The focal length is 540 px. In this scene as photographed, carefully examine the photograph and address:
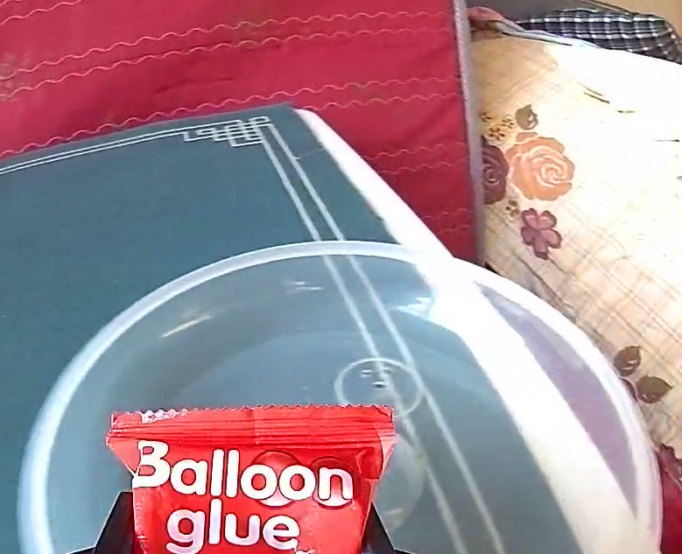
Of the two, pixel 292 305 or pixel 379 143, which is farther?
pixel 379 143

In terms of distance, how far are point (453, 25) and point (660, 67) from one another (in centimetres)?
46.5

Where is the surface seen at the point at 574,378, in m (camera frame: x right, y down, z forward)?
(0.099, 0.038, 0.209)

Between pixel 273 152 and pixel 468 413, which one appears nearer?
pixel 468 413

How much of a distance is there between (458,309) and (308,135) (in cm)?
28.4

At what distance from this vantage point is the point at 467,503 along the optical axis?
7.33 inches

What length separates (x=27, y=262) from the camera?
321 millimetres

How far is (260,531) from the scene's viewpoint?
88 mm

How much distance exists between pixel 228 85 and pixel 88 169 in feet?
0.86

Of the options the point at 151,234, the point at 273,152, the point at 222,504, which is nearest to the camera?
the point at 222,504

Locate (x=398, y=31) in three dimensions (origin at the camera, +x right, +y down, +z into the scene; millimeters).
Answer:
(92, -344, 703)

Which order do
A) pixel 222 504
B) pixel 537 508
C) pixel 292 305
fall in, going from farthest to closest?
pixel 292 305
pixel 537 508
pixel 222 504

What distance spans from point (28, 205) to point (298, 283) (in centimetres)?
27.7

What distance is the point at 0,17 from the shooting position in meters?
0.52

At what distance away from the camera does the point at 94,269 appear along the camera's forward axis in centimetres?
31.1

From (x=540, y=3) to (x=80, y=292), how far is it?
183.9cm

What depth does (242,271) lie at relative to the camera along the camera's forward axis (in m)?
0.25

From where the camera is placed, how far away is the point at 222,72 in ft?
2.09

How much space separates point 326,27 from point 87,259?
1.621 ft

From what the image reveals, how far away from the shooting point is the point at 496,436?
0.21m

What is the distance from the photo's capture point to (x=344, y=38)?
2.230 feet

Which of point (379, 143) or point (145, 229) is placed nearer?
point (145, 229)

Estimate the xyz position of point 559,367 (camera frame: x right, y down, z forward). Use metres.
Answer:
(0.095, 0.035, 0.217)
